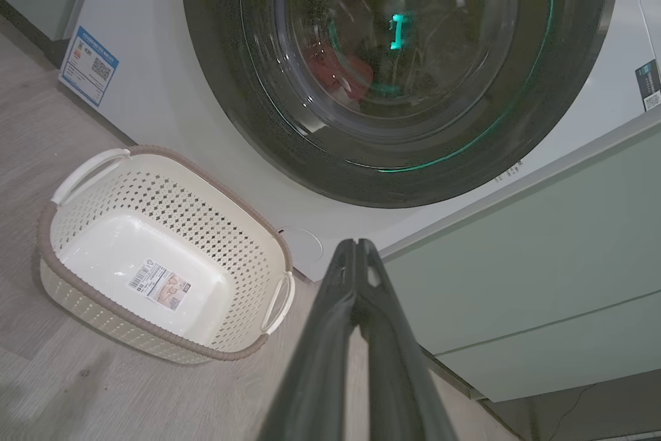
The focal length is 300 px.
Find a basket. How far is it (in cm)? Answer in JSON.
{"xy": [165, 264], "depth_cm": 50.5}
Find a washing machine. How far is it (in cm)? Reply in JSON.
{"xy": [374, 114], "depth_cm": 46.7}
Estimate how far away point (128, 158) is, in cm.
40.2
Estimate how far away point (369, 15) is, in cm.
39.1
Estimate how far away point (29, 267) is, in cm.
37.2
